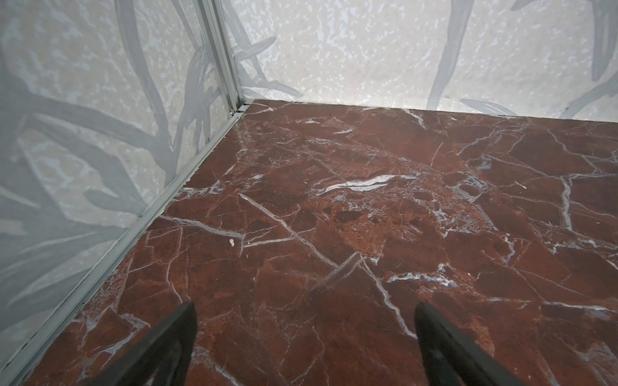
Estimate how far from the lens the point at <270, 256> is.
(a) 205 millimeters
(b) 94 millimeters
(a) 205 millimeters
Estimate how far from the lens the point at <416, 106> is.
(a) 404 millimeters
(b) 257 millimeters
(a) 404 millimeters
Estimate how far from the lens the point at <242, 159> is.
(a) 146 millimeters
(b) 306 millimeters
(b) 306 millimeters
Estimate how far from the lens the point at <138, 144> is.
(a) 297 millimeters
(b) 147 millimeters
(a) 297 millimeters
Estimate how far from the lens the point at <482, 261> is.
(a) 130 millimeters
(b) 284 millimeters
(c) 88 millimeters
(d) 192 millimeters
(d) 192 millimeters
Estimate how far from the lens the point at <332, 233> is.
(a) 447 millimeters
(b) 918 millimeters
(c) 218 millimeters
(c) 218 millimeters
